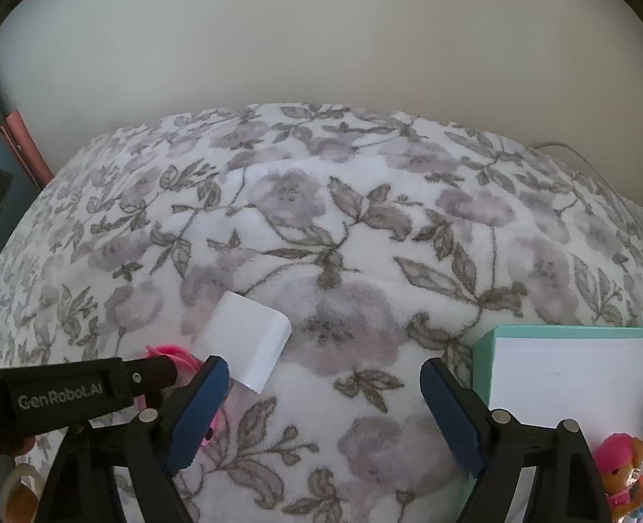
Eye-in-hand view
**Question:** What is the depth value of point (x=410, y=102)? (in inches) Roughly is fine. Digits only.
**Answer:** 12

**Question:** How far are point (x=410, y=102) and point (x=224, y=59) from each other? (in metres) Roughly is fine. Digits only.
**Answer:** 0.29

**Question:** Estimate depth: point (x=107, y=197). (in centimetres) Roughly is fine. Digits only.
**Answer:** 28

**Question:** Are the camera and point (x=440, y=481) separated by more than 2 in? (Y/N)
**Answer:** Y

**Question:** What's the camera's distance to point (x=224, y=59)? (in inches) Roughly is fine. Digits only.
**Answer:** 13

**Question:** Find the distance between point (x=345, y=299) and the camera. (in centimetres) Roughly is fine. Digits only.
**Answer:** 15

